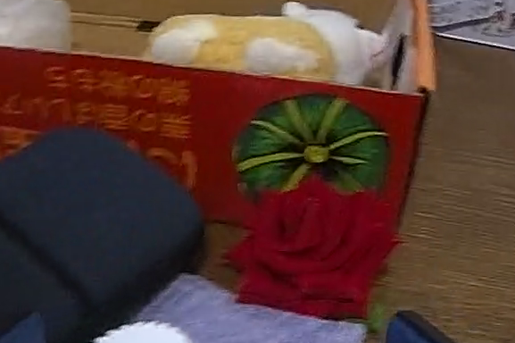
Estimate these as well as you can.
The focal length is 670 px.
Q1. Tell me the width of the red fabric rose near [315, 246] in the real world.
A1. approx. 4.8 cm

Q2. Give me the depth of the red cardboard box.
A2. approx. 25.1 cm

Q3. Distance of the red fabric rose near [315, 246] from the lens?
A3. approx. 21.9 cm

